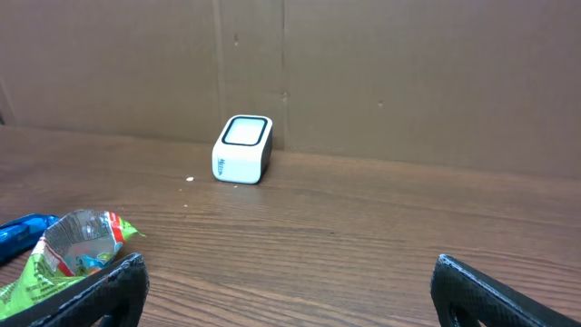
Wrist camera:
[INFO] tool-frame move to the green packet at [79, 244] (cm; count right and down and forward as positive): -22, 14, 17
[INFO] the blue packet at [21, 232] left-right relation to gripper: left
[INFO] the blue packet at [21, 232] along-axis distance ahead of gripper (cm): 21
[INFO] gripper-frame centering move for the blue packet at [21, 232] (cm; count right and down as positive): -32, 15
